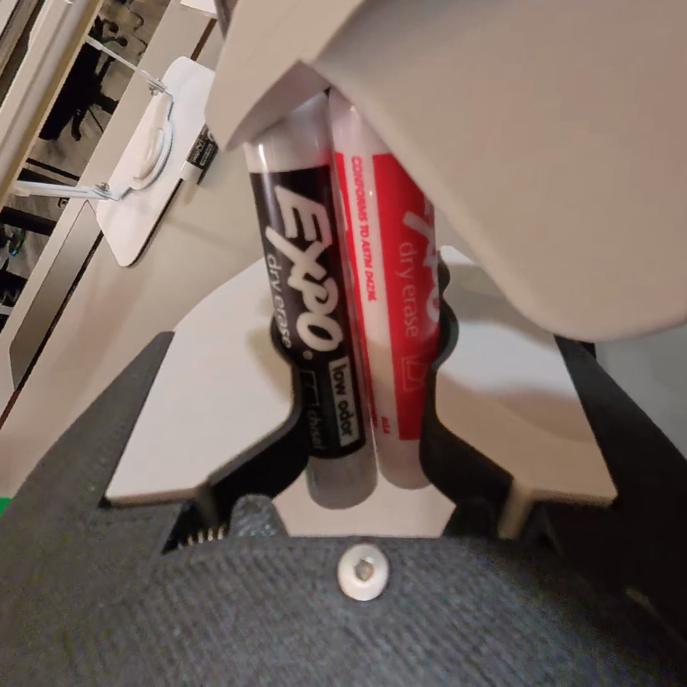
What's the camera depth reading for the spot at (82,509) (m)? Number only. 0.067
the depth at the spot at (571,109) (m)? Number only. 0.036
Say the depth of the spot at (680,414). Measure in m. Number only. 0.151
Can you see whether the spot at (26,243) or the spot at (267,153) is farther from the camera? spot at (26,243)
What distance is the spot at (481,413) from the camera at (m)? Number only. 0.075
